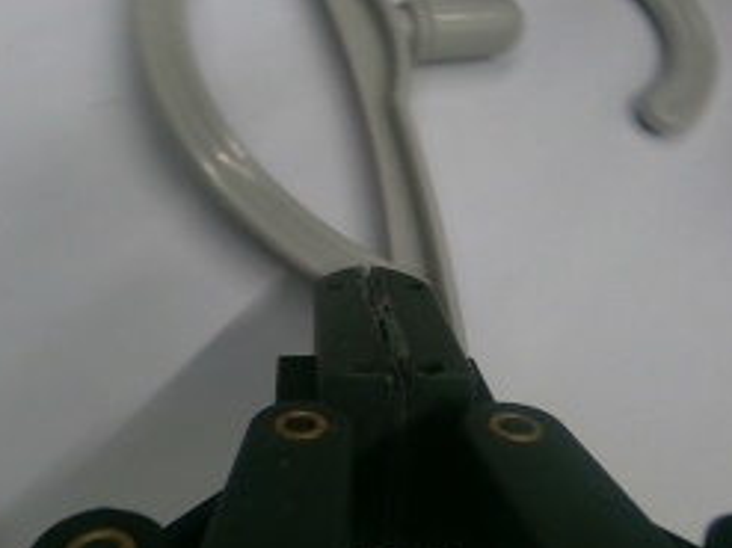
estimated depth of point (647,205) (millimeters) = 140
depth to point (683,1) (millimeters) = 161
point (463,404) distance from viewpoint (millimeters) = 75
point (460,315) distance from point (683,1) (millimeters) = 110
dist point (111,288) to point (469,134) (millimeters) = 79
point (540,268) depth from viewpoint (millimeters) = 128
estimated depth of point (460,315) (millimeters) = 105
